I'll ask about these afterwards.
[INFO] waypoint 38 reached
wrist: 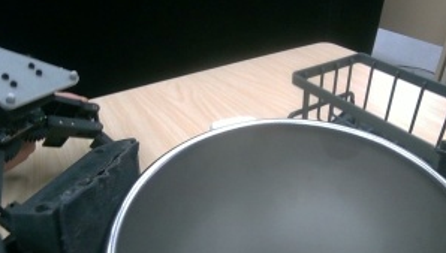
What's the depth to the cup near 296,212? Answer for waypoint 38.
10.2cm
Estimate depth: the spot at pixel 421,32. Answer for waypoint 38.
157.7cm
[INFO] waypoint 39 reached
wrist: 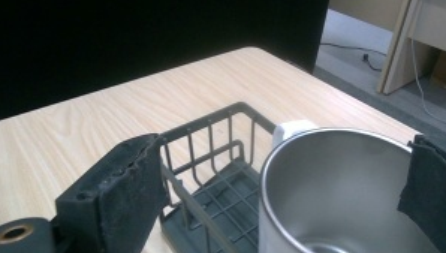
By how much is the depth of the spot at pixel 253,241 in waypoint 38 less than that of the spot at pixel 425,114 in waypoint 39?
144.2cm
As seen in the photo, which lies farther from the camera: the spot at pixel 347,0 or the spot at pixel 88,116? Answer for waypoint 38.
The spot at pixel 347,0
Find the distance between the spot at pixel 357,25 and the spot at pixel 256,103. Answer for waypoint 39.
240.5cm
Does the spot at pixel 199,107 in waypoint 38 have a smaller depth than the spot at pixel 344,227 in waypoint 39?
No
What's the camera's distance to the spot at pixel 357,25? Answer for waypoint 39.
250.3cm
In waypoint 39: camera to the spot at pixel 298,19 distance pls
142.0cm
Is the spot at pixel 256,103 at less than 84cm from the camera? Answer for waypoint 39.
Yes
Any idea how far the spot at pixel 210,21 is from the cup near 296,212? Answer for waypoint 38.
96.5cm
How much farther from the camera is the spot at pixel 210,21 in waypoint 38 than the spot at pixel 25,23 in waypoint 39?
23.0cm
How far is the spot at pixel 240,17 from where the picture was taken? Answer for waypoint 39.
117.2cm
